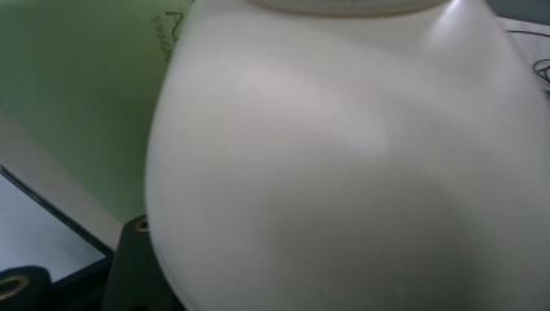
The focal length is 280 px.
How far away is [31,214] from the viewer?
0.234m

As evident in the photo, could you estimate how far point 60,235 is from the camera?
0.723ft

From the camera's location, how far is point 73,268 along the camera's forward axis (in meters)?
0.203

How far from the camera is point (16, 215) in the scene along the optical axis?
234 mm

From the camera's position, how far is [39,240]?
0.716 ft
